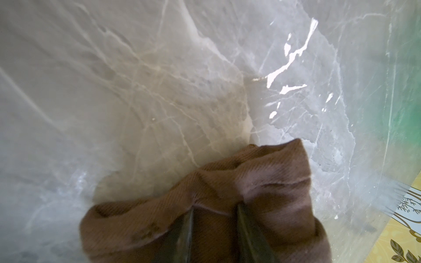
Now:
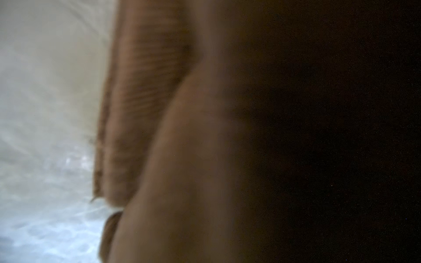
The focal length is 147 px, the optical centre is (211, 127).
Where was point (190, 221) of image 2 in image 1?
moved
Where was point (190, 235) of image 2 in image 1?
moved
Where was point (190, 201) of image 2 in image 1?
moved
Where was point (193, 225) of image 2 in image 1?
moved
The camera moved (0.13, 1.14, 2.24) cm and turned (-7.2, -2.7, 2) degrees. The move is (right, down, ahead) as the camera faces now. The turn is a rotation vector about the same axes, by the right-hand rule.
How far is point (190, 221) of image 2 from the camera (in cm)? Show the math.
Match in image 1: it moved, so can't triangulate
Depth ≈ 4.6 cm
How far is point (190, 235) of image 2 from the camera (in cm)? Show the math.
Match in image 1: it moved, so can't triangulate
Depth ≈ 4.5 cm
